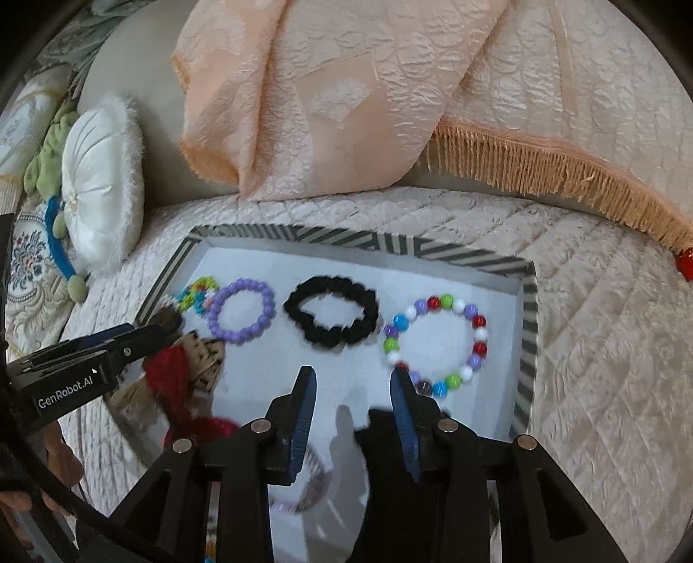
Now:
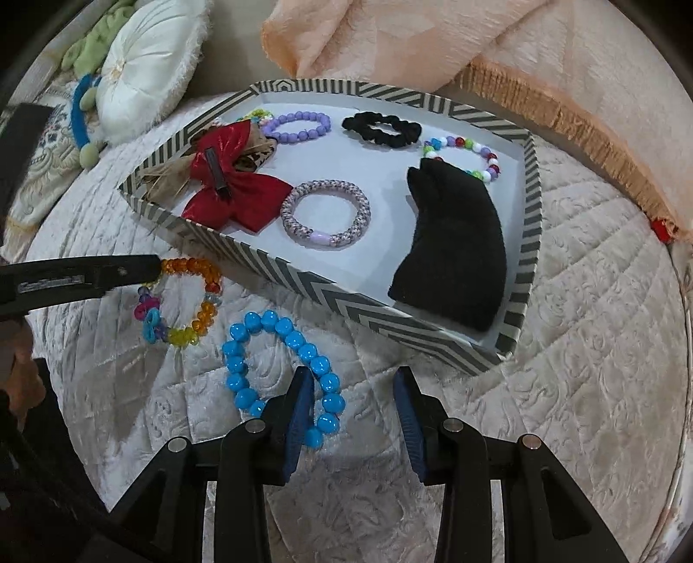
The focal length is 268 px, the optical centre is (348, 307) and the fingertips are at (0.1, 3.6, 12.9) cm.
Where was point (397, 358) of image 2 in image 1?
out of view
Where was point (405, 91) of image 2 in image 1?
[351, 232]
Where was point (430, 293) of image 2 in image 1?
out of view
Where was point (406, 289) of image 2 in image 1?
out of view
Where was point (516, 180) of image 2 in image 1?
[512, 335]
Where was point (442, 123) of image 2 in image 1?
[409, 266]
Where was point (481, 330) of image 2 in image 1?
out of view
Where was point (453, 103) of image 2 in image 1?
[417, 240]
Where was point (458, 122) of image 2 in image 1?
[430, 263]
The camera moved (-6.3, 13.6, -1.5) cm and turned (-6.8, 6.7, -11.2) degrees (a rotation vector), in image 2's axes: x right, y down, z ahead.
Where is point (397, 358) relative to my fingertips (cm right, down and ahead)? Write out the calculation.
In image 1: out of view, so can't triangulate
Depth by eye ≈ 12.6 cm
Right of the camera = (x − centre x) × depth / focal length = (397 − 348) × 12.6 / 268 = 2.3 cm
Down from the camera = (y − centre y) × depth / focal length = (358 − 307) × 12.6 / 268 = 2.4 cm
Offset = (right, down, depth) − fingertips = (2.3, 2.4, 12.6) − (0.1, 3.6, 12.9) = (2.2, -1.2, -0.3) cm
Is that point where the fingertips would close? maybe
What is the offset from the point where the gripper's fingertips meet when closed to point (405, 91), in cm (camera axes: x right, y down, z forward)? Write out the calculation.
In image 1: (351, 232)
Lens distortion: too large to triangulate
Depth by eye ≈ 19.6 cm
Right of the camera ≈ 5.6 cm
Down from the camera ≈ -21.3 cm
Offset = (right, down, depth) − fingertips = (5.6, -21.3, 19.6) − (0.1, 3.6, 12.9) = (5.5, -24.9, 6.7) cm
Is that point where the fingertips would close? no
